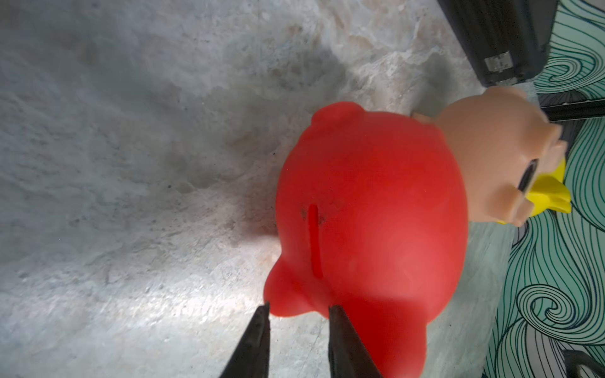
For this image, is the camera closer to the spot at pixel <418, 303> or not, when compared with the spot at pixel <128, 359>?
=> Yes
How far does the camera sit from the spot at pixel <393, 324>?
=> Around 8.7 centimetres
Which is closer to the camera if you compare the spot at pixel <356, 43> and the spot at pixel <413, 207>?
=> The spot at pixel <413, 207>
